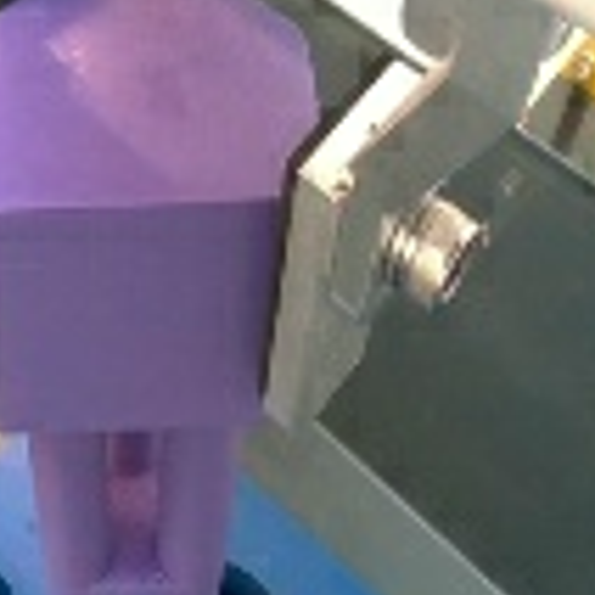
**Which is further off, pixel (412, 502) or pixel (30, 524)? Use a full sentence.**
Given pixel (412, 502) and pixel (30, 524), the farther one from the lens is pixel (412, 502).

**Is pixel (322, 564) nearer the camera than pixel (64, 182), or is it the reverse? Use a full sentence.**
Depth-wise, of pixel (322, 564) and pixel (64, 182), the nearer is pixel (64, 182).

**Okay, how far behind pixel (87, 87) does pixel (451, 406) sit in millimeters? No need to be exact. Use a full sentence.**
The depth of pixel (451, 406) exceeds that of pixel (87, 87) by 298 millimeters.

